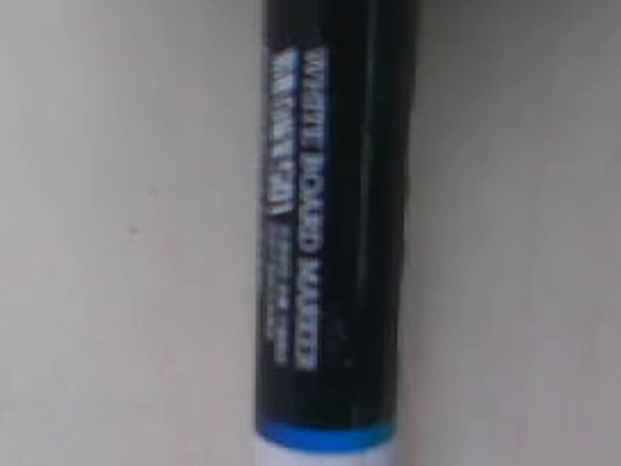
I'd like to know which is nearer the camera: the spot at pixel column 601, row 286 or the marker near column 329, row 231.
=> the marker near column 329, row 231
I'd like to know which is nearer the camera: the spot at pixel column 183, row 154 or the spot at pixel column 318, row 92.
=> the spot at pixel column 318, row 92
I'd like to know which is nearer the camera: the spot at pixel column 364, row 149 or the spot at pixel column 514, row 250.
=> the spot at pixel column 364, row 149
